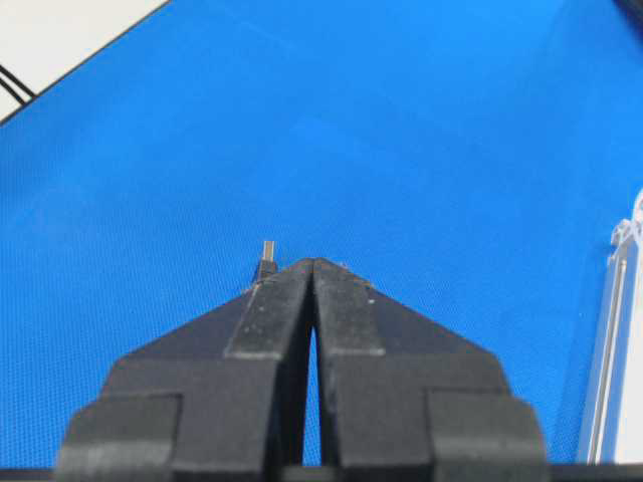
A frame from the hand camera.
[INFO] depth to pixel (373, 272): 0.28m
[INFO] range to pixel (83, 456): 0.08m
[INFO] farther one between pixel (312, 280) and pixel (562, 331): Pixel (562, 331)
